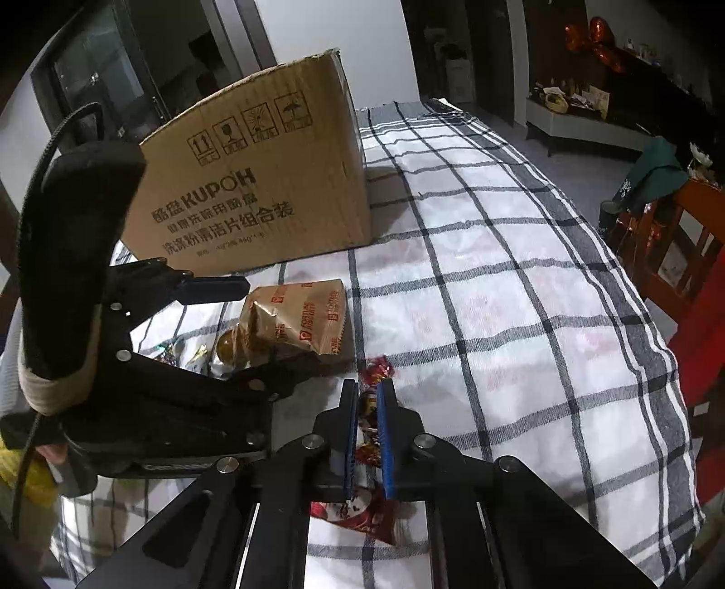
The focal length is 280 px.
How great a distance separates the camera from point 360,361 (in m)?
0.165

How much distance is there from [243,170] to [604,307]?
0.260m

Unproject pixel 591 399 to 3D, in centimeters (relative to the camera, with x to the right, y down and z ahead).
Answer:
(12.8, 5.0, 11.5)

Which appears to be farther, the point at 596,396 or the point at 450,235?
the point at 450,235

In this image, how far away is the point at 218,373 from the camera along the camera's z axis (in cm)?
17.9

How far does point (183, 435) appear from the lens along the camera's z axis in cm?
7.6

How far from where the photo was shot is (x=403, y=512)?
111mm

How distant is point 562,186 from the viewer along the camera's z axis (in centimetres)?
129.4

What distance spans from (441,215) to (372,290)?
95mm

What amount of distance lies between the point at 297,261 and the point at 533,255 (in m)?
0.190

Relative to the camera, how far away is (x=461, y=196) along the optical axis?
234 mm

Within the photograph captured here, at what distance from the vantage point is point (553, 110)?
4.021ft

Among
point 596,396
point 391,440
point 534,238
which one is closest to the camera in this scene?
point 391,440

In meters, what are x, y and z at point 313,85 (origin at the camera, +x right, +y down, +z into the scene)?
(-0.028, -0.122, 0.112)

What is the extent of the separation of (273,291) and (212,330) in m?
0.084

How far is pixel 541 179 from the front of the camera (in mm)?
227

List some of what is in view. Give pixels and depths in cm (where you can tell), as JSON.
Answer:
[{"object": "box", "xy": [258, 190], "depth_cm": 16.6}, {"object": "red-and-gold wrapped candy", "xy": [372, 403]}, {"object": "red snack packet", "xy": [362, 512], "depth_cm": 10.0}]

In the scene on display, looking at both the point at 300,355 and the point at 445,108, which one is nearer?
the point at 300,355
